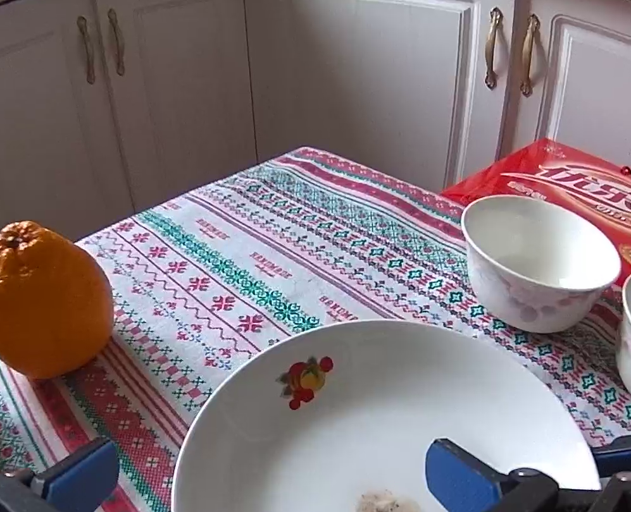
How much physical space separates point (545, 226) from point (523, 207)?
0.070ft

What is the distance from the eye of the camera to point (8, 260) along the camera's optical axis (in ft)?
0.662

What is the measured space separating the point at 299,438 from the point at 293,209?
0.233m

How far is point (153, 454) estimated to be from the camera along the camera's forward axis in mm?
207

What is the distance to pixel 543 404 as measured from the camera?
0.202 m

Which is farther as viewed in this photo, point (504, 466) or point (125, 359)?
point (125, 359)

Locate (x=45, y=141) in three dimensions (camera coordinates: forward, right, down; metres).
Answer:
(0.791, -0.510, -0.241)

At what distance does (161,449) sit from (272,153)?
1072 mm

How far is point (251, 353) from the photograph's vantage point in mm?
267

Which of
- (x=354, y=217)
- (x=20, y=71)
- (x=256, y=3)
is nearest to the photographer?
(x=354, y=217)

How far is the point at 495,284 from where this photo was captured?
0.866ft

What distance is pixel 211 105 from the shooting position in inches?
42.33

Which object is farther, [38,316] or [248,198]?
[248,198]

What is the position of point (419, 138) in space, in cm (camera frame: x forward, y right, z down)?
(89.6, 20.4, -23.5)

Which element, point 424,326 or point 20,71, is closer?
point 424,326

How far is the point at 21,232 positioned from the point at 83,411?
4.10 inches

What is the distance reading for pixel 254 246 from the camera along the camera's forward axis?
35.9 cm

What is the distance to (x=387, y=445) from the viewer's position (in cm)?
21.7

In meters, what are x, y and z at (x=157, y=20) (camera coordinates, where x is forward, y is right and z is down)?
(0.871, -0.314, -0.511)

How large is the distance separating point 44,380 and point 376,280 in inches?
8.98

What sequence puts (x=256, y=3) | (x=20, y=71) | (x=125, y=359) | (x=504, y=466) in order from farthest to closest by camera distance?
(x=256, y=3) → (x=20, y=71) → (x=125, y=359) → (x=504, y=466)

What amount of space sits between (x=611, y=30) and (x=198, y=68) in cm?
84.0

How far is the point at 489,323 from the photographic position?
0.292m
